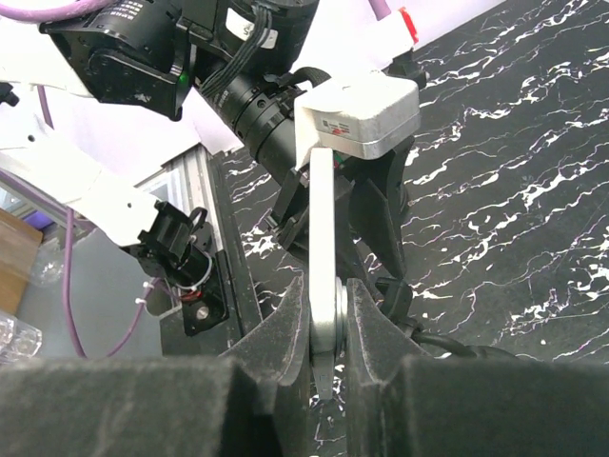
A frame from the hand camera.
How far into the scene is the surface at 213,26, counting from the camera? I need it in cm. About 24.6 cm.
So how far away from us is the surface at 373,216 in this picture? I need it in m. Roughly 0.293 m from the viewpoint.
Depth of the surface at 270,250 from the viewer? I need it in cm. It's roughly 63.1 cm from the lens.
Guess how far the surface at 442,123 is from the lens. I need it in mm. About 631 mm.
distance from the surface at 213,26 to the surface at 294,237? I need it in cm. Around 14.3 cm, point to point.
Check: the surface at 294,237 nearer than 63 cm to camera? Yes.
